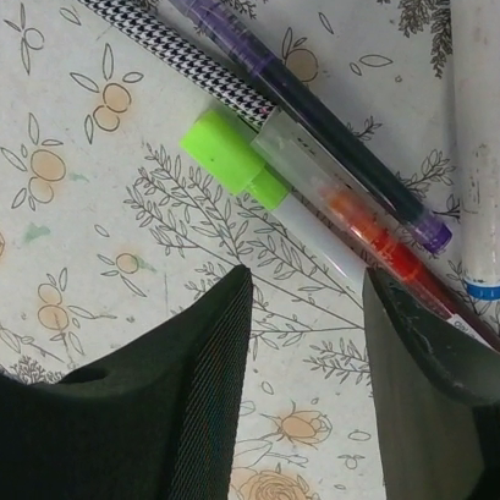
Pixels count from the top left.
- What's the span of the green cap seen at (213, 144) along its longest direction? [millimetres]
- Around 35 millimetres long.
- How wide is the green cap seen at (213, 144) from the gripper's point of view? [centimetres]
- 1.4 centimetres, roughly.
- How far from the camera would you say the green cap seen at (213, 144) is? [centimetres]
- Maybe 15.6 centimetres.
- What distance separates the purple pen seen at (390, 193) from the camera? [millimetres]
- 159 millimetres or so.
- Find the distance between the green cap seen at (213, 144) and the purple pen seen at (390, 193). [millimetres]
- Roughly 55 millimetres in a straight line.
